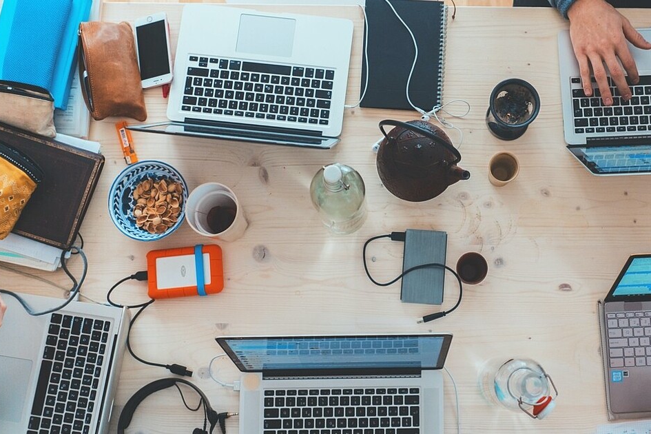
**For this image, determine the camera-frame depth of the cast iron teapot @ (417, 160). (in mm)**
942

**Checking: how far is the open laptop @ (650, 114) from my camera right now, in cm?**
111

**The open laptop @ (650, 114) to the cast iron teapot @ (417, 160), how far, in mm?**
468

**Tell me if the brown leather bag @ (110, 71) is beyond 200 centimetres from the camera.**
nope

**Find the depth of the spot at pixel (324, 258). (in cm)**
110

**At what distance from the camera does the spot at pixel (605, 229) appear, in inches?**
44

